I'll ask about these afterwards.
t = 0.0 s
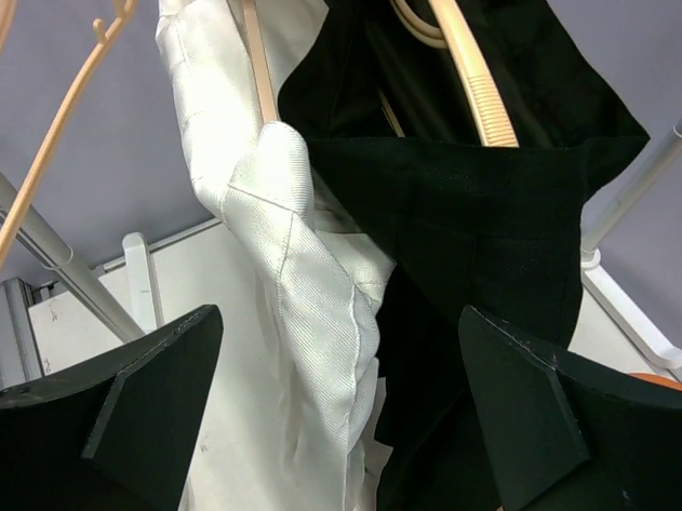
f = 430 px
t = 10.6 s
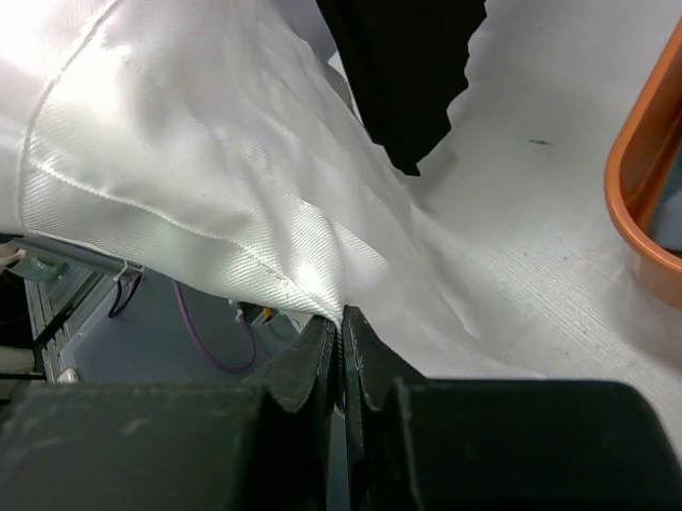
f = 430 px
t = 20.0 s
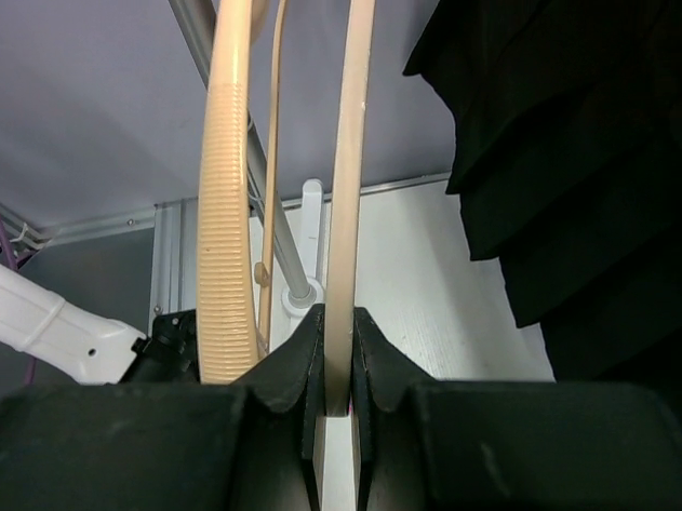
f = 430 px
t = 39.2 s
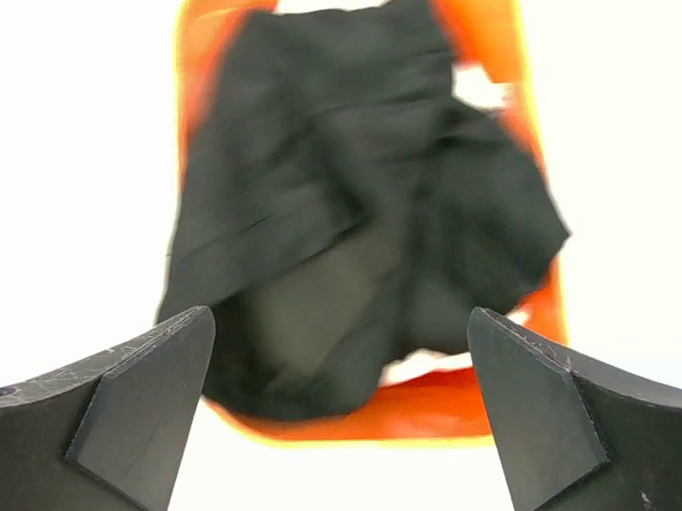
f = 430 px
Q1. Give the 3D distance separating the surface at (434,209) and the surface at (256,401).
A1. 0.193 meters.

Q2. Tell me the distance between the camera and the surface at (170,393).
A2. 0.112 meters.

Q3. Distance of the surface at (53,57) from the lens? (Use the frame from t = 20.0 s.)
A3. 0.436 meters.

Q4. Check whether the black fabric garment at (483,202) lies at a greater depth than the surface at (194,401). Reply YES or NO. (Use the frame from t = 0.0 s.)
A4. YES.

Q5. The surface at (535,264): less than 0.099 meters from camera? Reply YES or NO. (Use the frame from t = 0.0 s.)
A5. NO.

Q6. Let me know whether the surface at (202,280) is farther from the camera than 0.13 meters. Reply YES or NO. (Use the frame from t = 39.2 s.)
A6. YES.

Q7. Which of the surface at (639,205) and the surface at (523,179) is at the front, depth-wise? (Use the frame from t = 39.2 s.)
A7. The surface at (523,179).

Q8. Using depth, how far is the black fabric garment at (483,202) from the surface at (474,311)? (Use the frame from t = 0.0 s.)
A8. 0.046 meters.

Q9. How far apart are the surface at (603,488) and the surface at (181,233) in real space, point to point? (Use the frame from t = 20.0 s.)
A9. 0.669 meters.

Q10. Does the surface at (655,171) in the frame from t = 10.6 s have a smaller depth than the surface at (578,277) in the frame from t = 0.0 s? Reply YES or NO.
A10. NO.

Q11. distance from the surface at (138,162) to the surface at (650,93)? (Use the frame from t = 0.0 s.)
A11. 0.618 meters.

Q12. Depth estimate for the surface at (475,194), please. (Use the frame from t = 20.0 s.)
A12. 0.449 meters.

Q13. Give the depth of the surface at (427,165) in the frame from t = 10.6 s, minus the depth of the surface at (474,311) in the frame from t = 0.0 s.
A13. 0.433 meters.

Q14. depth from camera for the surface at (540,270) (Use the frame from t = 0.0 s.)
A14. 0.163 meters.

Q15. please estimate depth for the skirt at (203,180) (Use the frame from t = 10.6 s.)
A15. 0.143 meters.

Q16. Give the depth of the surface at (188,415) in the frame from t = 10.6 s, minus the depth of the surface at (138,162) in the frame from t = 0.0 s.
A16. -0.514 meters.

